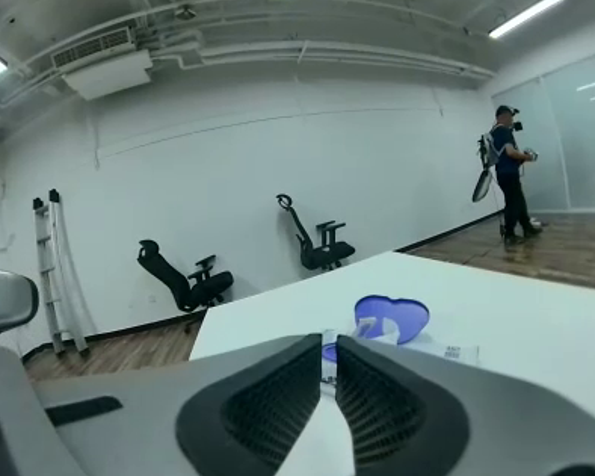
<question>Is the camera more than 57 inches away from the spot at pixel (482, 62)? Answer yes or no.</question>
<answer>yes</answer>
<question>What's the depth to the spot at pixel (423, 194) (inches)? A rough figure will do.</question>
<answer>118 inches or so.</answer>
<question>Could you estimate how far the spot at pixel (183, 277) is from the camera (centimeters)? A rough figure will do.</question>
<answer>Roughly 233 centimeters from the viewpoint.</answer>
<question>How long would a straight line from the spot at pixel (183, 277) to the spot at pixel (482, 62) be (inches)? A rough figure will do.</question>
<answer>Estimated: 238 inches.</answer>
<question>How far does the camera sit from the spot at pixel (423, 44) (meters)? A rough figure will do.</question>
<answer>Maybe 2.66 meters.</answer>
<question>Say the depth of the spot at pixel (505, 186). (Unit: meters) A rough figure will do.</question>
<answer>Roughly 2.00 meters.</answer>
